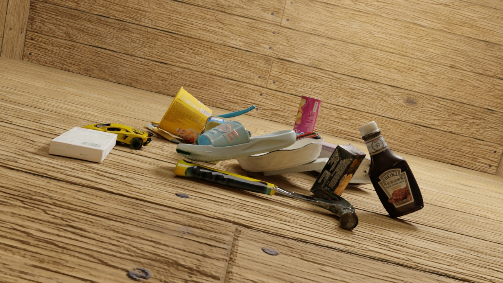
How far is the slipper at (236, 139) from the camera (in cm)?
71.4
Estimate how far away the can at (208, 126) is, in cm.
84.9
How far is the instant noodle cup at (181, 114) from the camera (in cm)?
101.2
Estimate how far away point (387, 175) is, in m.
0.709
